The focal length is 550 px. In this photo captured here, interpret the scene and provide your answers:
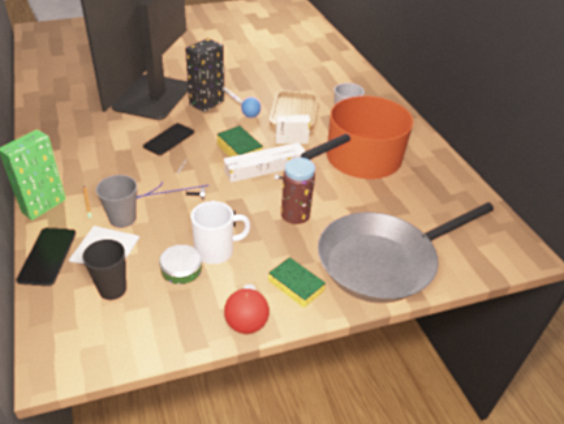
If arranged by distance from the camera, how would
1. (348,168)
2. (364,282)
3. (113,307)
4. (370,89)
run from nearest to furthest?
(113,307) < (364,282) < (348,168) < (370,89)

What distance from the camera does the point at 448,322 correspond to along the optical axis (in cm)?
164.3

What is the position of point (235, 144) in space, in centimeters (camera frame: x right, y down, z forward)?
(-11.8, -17.0, 138.1)

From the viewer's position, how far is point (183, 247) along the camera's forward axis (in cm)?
110.4

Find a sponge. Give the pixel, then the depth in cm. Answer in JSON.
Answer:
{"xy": [237, 142], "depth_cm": 138.6}

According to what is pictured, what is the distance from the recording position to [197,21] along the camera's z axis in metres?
2.011

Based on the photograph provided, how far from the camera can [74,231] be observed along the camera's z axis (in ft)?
3.798

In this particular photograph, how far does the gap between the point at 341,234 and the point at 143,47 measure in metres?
0.754

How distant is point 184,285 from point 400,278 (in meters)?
0.435

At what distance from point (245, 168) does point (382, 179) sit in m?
0.337

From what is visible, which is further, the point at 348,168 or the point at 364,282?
the point at 348,168

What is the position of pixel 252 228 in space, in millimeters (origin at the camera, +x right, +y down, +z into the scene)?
(-66, 38, 1207)

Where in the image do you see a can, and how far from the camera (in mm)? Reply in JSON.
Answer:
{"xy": [180, 264], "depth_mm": 1068}

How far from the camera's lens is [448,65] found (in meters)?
1.433

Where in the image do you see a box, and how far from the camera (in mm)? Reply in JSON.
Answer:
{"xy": [33, 174], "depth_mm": 1138}

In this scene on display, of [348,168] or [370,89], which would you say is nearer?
[348,168]

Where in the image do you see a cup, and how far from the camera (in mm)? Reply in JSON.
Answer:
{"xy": [111, 277], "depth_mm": 982}

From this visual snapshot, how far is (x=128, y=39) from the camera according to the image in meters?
1.389

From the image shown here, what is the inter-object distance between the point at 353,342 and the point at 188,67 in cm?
97.6

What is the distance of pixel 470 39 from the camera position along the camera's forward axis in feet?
4.389

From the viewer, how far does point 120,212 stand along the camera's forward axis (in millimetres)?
1145
